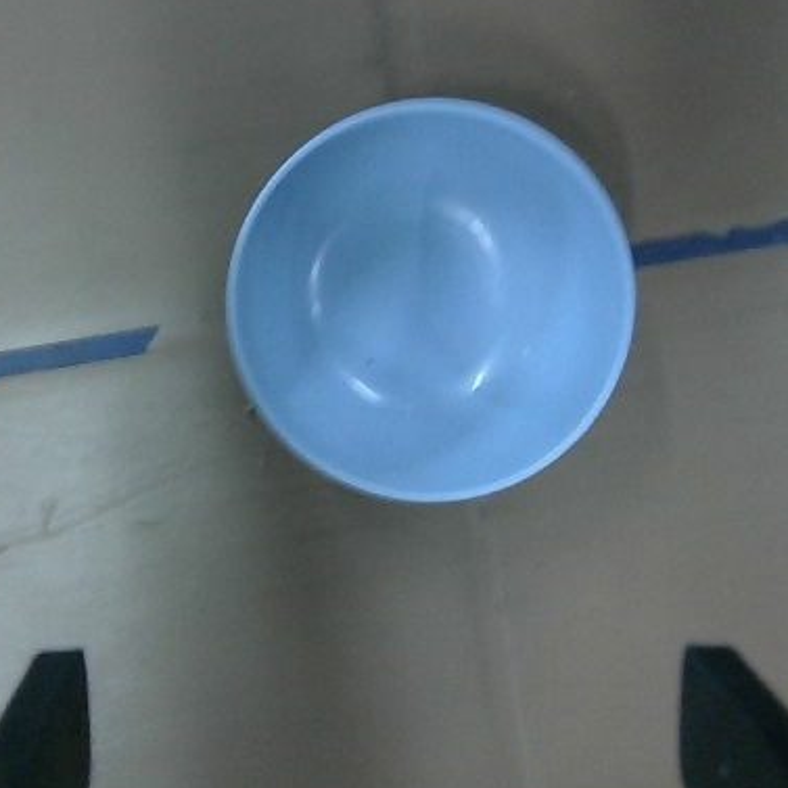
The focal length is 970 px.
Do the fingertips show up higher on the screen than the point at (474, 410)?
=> No.
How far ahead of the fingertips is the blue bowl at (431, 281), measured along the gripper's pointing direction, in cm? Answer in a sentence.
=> For the fingertips to be even with the blue bowl at (431, 281), the arm must advance 21.2 cm.
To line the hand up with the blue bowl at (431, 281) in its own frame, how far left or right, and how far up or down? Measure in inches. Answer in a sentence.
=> To center the blue bowl at (431, 281) on the tool axis, the gripper moves 1.2 in right and 1.8 in up.
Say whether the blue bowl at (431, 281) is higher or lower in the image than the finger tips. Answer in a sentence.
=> The blue bowl at (431, 281) is higher in the image.
